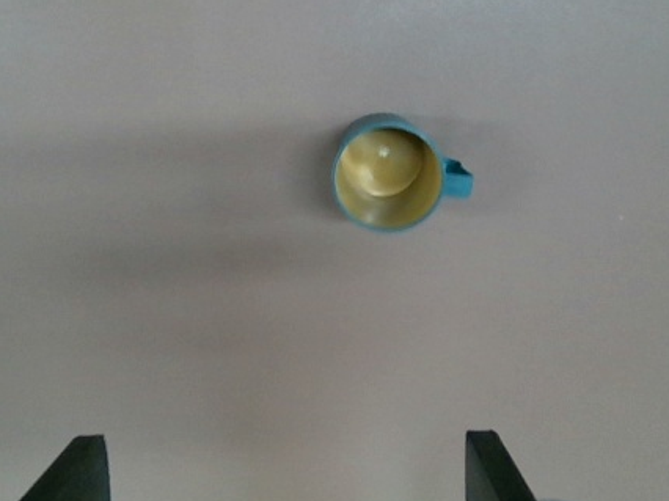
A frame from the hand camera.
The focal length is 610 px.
Moving the small handle at (457, 184) the least distance sideways to touch a side border, which border, right or left, would it touch?
A: left B: right
Answer: B
To tow the small handle at (457, 184) closer to the centre of the photo, which side of it should the rope be tied to, left or right?
A: right B: left
Answer: B
